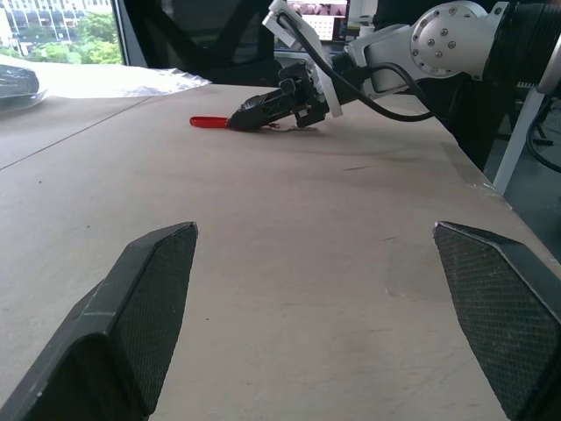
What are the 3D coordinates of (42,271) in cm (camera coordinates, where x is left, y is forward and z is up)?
(12.8, 18.6, -3.3)

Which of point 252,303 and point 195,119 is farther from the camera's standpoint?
point 195,119

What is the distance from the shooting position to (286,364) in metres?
0.139

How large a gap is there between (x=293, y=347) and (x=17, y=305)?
0.434 feet

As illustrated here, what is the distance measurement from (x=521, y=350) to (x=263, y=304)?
0.382ft

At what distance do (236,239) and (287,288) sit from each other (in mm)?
52

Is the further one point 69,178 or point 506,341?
point 69,178

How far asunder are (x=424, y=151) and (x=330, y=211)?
166 mm

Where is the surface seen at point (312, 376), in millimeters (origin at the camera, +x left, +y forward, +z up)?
(-13, 135, -65)

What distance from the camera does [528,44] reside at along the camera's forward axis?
0.265 metres

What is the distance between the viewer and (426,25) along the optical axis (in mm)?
297

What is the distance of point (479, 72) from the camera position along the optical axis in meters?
0.294

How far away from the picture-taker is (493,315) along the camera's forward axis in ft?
0.243

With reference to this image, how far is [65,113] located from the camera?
1.533 feet

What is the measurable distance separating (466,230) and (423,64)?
279 millimetres

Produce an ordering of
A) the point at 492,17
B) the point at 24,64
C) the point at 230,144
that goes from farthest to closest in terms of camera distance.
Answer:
the point at 24,64, the point at 230,144, the point at 492,17

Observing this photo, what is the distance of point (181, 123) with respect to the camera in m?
0.424

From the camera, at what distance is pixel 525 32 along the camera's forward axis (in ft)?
0.866

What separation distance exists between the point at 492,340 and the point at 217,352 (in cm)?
10.3

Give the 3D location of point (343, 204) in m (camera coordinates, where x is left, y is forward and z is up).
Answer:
(-0.047, 0.254, 0.005)

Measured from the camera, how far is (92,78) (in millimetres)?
550

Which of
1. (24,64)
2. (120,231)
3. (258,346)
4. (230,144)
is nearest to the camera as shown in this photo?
(258,346)

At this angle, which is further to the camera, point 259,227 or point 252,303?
point 259,227
